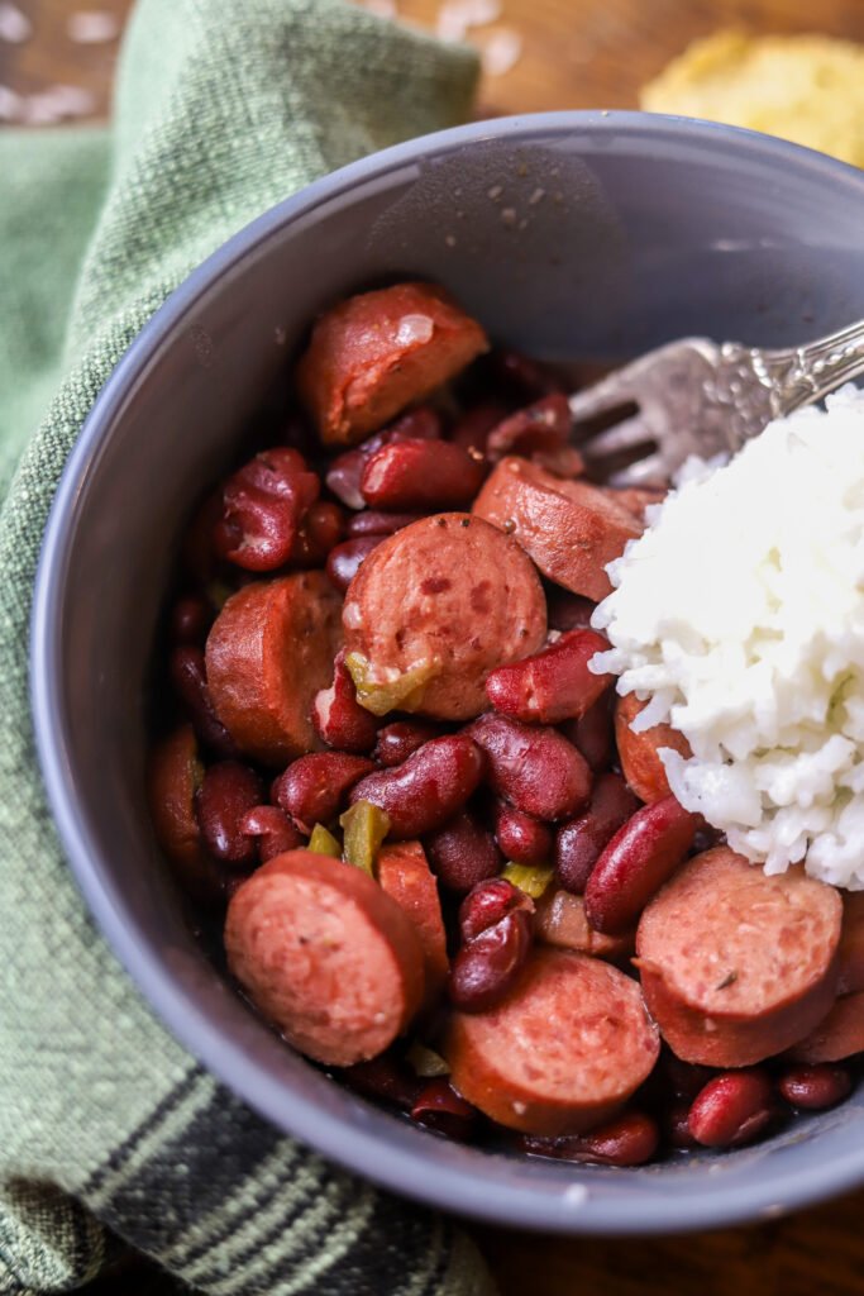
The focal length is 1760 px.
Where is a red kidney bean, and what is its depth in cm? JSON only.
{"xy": [638, 863], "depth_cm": 23.7}
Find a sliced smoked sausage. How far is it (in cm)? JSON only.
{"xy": [555, 1046], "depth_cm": 23.4}
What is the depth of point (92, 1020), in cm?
22.9
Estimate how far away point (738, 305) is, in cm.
28.5
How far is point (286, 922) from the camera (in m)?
0.228
